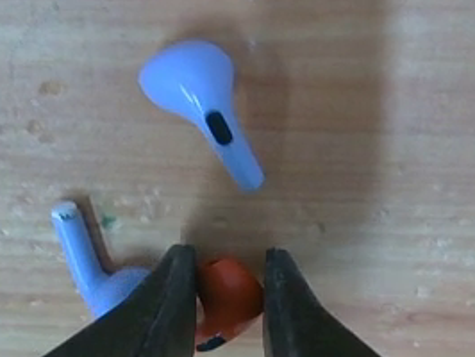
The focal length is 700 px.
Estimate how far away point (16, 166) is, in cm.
14.2
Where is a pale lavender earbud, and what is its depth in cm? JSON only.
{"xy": [188, 77], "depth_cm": 12.0}
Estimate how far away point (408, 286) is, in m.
0.15
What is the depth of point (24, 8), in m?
0.13
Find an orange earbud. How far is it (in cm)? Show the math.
Position in the image: (227, 286)
Edge pixels: (229, 339), (232, 257)
Size in the image = sqrt((232 - 229)^2 + (339 - 257)^2) = 82 px
Physical size: about 1.8 cm
Depth = focal length * physical size / size in the image = 700 * 1.8 / 82 = 15.4 cm
